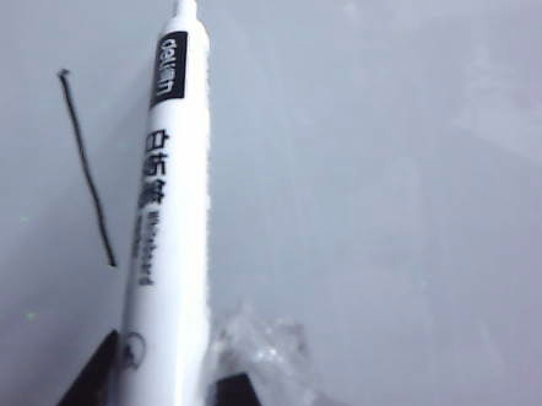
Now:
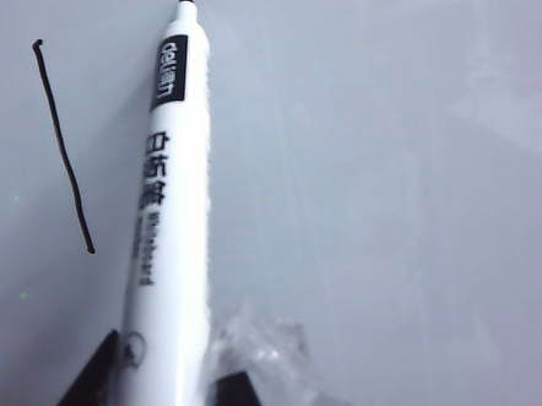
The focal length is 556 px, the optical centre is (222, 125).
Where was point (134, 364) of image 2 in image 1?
on the gripper
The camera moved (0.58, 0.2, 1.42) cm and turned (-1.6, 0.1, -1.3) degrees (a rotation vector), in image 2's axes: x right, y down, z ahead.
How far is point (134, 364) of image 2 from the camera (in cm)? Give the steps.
Same point in image 1: it moves with the camera, so can't triangulate
Depth by eye ~ 8.6 cm
